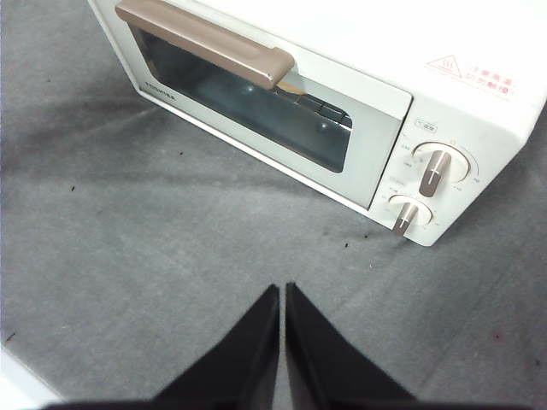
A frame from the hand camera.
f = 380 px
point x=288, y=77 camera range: 10.8 in.
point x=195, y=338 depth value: 14.1 in.
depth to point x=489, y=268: 14.9 in.
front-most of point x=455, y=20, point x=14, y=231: Point x=455, y=20.
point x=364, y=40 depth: 9.2 in.
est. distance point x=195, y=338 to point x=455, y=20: 12.8 in.
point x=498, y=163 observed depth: 9.0 in.
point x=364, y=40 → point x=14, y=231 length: 15.6 in.
